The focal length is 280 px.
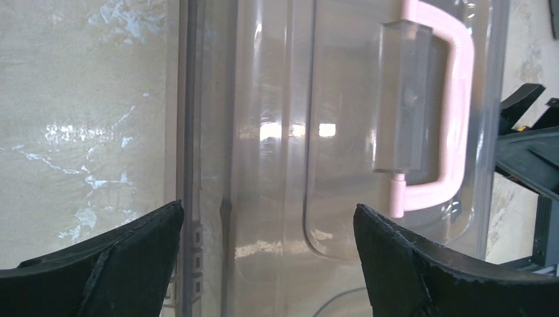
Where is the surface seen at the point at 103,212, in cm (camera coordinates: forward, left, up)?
(28.1, 18.1, -5.1)

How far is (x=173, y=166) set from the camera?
1.002 feet

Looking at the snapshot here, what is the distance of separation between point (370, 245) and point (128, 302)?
0.092 m

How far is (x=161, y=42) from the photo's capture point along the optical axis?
0.953 feet

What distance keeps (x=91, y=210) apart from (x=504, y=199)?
71.7cm

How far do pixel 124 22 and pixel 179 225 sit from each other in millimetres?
241

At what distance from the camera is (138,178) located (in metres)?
0.292

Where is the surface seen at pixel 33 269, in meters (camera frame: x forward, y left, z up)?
(0.064, 0.057, -0.025)

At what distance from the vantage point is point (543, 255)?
2.071ft

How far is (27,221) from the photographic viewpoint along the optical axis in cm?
25.6

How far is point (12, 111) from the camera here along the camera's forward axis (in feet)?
0.806

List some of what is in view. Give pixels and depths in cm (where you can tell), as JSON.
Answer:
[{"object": "lid", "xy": [277, 99]}, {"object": "handle", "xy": [455, 119], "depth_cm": 17.8}]

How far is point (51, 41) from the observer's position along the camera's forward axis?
0.830 feet

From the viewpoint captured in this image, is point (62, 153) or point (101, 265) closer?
point (101, 265)

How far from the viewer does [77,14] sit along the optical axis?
25.9 centimetres

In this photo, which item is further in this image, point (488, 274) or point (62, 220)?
point (62, 220)

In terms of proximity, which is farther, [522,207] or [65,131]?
[522,207]

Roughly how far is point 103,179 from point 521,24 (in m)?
0.766
